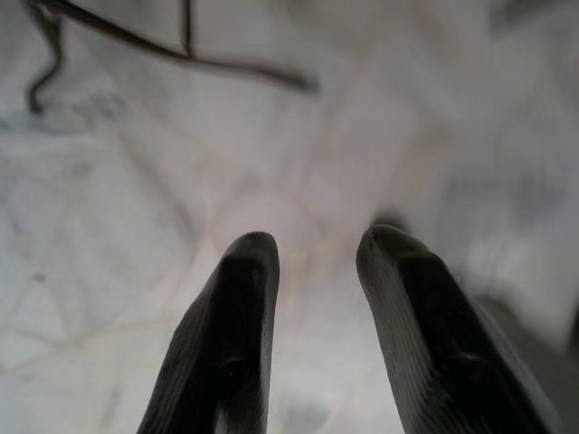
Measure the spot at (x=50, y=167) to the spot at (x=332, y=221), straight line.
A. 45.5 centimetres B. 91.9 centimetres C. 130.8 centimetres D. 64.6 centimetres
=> D. 64.6 centimetres
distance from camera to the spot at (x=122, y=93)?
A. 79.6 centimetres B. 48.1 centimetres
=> A. 79.6 centimetres
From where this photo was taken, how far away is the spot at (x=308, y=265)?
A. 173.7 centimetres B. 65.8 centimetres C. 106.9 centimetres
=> B. 65.8 centimetres
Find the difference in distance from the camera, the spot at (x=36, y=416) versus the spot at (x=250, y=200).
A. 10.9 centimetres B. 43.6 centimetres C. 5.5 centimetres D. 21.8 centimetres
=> A. 10.9 centimetres
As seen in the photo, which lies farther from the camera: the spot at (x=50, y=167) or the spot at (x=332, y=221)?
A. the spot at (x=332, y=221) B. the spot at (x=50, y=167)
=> B. the spot at (x=50, y=167)
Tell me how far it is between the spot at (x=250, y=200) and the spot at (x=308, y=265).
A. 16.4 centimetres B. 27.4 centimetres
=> A. 16.4 centimetres
